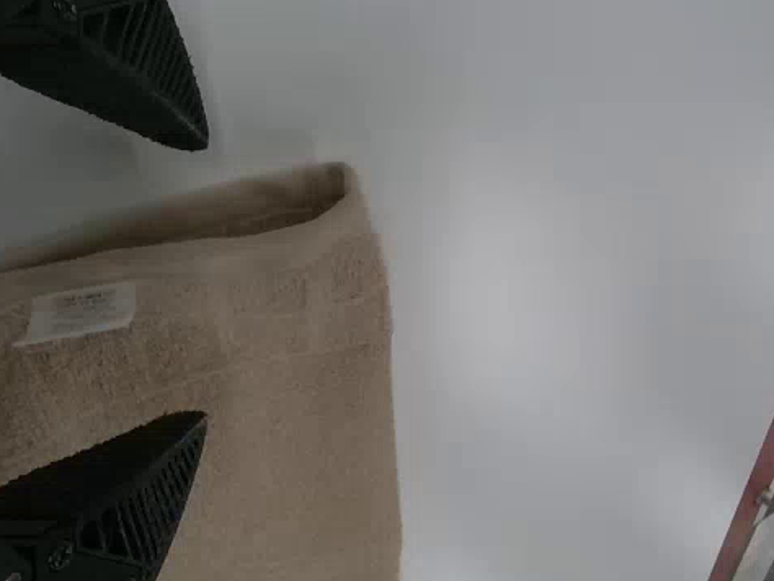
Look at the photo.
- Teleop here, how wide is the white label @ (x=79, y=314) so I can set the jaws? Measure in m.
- roughly 0.013 m
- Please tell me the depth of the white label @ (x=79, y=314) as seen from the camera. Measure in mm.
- 180 mm or so.
